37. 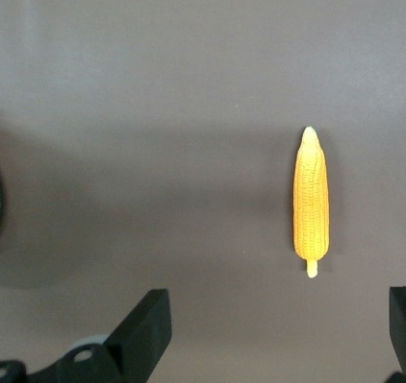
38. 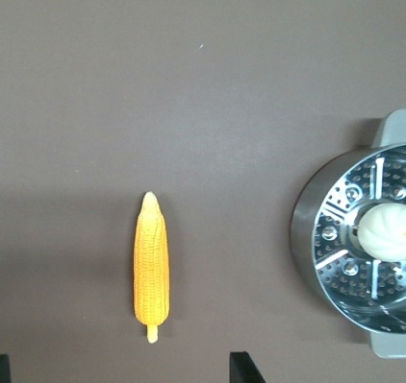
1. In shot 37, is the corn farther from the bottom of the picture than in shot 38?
Yes
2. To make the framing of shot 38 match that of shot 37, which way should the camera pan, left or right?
Left
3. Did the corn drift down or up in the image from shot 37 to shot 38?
Down
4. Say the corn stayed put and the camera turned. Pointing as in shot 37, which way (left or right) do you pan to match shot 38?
Right
